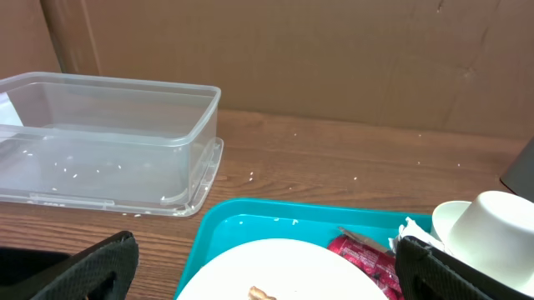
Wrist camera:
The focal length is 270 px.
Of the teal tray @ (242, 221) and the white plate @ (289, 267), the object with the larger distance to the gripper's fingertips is the teal tray.
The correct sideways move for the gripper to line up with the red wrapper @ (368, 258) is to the right.
